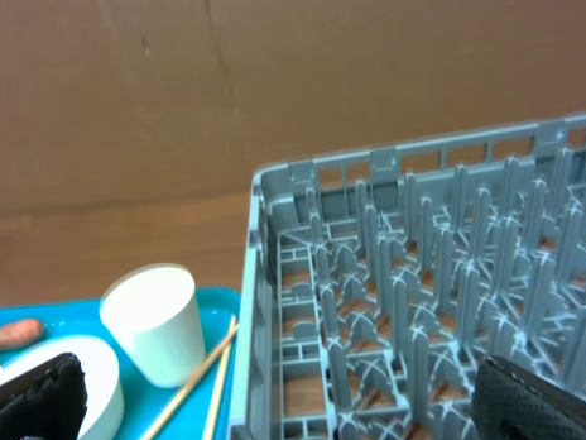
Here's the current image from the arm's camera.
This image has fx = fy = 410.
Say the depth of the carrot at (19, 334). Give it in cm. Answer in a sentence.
The carrot at (19, 334) lies at roughly 42.3 centimetres from the camera.
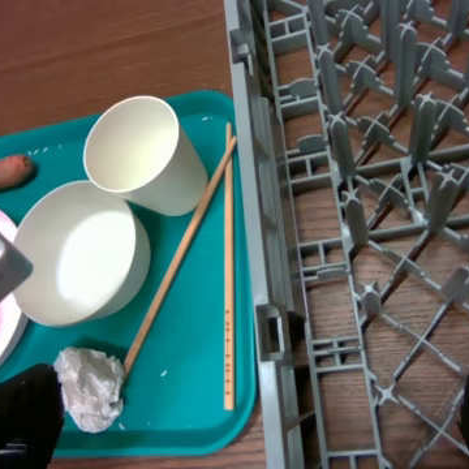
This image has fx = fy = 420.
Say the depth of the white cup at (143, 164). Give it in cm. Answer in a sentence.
The white cup at (143, 164) lies at roughly 34.6 centimetres from the camera.
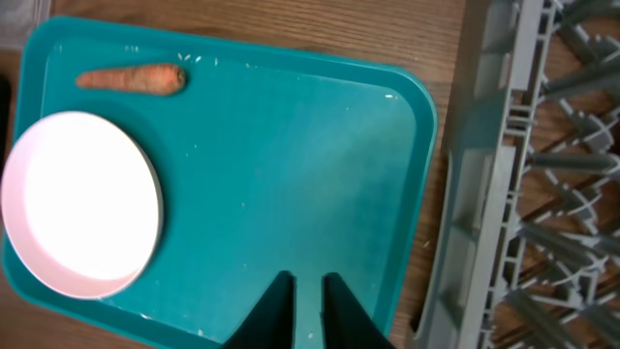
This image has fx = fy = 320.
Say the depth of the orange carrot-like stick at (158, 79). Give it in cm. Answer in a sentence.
The orange carrot-like stick at (158, 79) lies at roughly 27.7 centimetres from the camera.
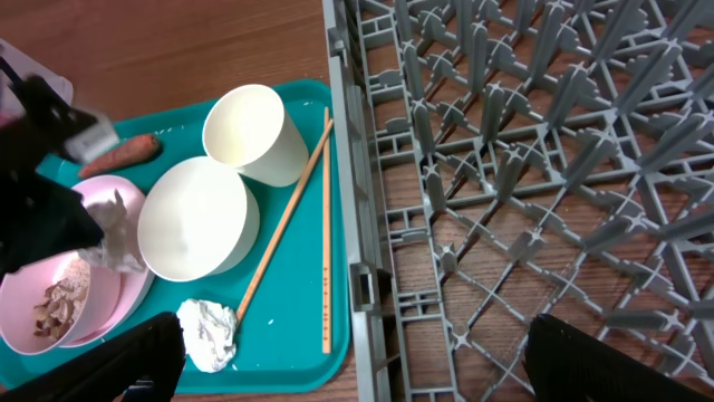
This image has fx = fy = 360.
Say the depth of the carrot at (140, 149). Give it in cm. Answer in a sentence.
The carrot at (140, 149) lies at roughly 41.3 centimetres from the camera.
